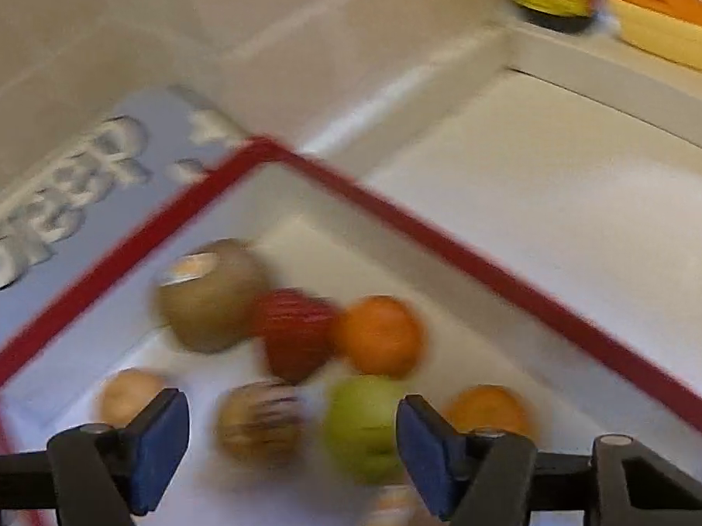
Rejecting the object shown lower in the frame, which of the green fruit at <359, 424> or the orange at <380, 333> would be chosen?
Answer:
The orange.
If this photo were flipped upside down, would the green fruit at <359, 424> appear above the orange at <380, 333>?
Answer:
Yes.
